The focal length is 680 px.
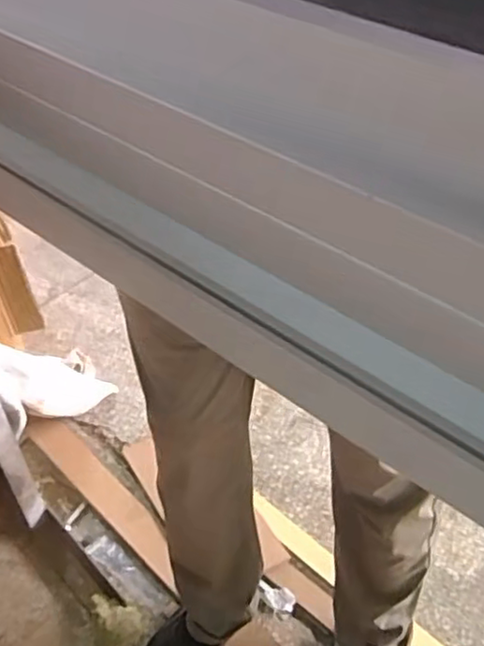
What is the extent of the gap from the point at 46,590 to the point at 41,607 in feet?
0.093

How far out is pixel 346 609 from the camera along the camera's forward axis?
864mm

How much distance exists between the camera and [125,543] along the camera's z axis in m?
1.125

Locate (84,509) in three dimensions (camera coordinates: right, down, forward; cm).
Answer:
(-28.2, 33.5, 117.2)

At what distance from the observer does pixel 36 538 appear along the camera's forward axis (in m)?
1.135

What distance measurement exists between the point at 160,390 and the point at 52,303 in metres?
1.105

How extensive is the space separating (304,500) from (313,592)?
0.598 feet

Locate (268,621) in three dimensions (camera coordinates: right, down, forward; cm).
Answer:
(4.2, 47.3, 102.1)

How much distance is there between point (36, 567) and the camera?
109.8cm

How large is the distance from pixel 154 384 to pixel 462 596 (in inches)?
29.03

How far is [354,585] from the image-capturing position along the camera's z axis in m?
0.816

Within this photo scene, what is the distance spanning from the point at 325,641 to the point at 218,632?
7.57 inches

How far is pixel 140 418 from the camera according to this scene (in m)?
1.346

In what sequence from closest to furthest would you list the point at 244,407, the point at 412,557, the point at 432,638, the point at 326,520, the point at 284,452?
the point at 244,407 < the point at 412,557 < the point at 432,638 < the point at 326,520 < the point at 284,452

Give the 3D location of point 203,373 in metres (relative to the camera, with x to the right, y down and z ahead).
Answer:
(-0.034, 0.046, 0.597)

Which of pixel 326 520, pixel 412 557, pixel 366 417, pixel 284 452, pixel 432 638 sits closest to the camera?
pixel 366 417

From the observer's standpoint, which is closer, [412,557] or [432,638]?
[412,557]

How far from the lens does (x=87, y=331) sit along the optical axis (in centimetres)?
155.4

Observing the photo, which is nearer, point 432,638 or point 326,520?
point 432,638

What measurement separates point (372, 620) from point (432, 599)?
0.868 feet

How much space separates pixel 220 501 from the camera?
0.717 metres

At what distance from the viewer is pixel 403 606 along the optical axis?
844 millimetres

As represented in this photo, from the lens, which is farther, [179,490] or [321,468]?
[321,468]
